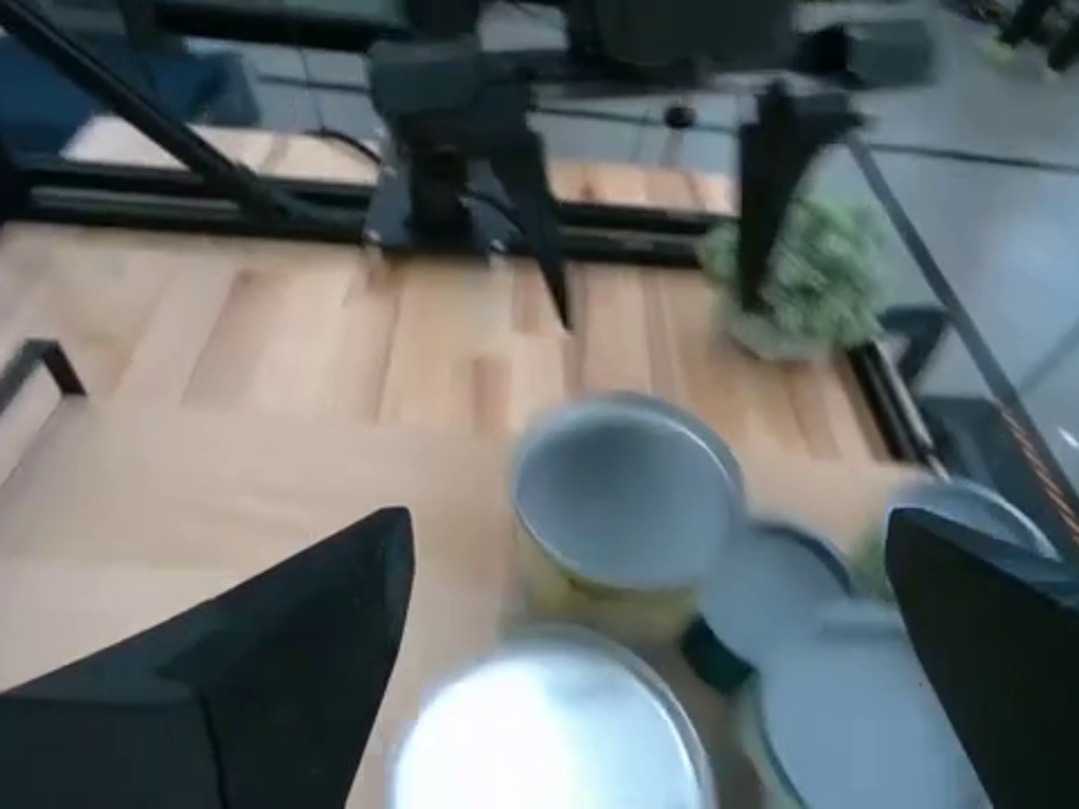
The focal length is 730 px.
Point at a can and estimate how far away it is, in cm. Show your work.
Position in the image: (626, 500)
Opposite edges: (512, 483), (724, 543)
Apparent size = sqrt((724 - 512)**2 + (543 - 483)**2) = 220 px
Physical size ~ 6.2 cm
Depth = focal length * physical size / apparent size = 730 * 6.2 / 220 = 20.6 cm
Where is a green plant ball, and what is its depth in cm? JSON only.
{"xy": [812, 268], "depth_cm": 52.9}
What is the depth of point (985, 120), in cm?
311.6
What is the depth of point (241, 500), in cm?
30.2
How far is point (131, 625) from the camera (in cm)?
26.1
